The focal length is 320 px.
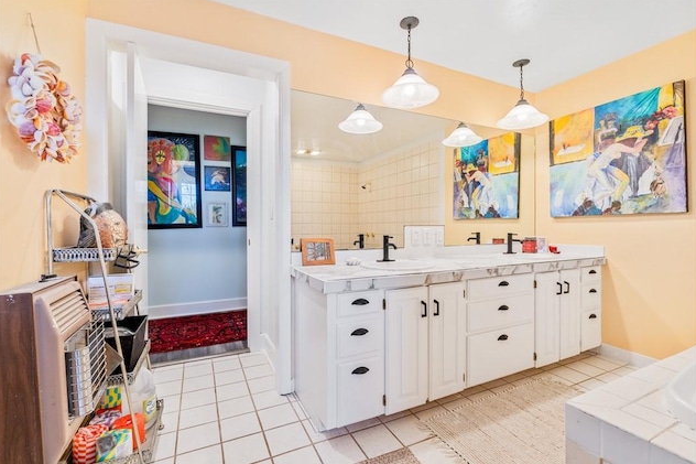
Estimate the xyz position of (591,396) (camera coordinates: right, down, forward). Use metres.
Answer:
(0.57, 0.38, 0.73)

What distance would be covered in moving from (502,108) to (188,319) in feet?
13.3

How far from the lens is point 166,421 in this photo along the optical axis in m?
1.76

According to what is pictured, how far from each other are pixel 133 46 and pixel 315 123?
1.09m

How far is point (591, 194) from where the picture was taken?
268 cm

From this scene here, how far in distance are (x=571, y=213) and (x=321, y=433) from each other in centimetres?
273

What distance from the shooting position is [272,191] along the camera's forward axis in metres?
2.42

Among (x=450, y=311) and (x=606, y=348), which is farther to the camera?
(x=606, y=348)

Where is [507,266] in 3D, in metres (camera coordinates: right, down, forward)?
(1.04, 0.22, 2.06)

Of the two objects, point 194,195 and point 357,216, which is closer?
point 357,216

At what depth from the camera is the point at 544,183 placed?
3.06m

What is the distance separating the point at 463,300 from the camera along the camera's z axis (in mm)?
1884

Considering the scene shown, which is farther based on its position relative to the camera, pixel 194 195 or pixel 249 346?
pixel 194 195

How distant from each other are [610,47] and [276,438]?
3470 mm

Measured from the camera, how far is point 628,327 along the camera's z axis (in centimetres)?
252

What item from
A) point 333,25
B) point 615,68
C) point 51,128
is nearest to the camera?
point 51,128

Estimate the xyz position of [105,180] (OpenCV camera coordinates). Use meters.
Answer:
(-1.28, -0.27, 1.66)

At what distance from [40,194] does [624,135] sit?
11.7ft

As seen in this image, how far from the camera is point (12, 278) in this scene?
3.23 ft

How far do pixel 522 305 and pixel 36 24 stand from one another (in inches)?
112

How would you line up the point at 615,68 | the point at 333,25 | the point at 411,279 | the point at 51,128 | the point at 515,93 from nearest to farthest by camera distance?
the point at 51,128
the point at 411,279
the point at 333,25
the point at 615,68
the point at 515,93

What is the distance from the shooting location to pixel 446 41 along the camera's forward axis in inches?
90.4

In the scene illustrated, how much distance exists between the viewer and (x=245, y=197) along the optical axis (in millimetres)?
4058
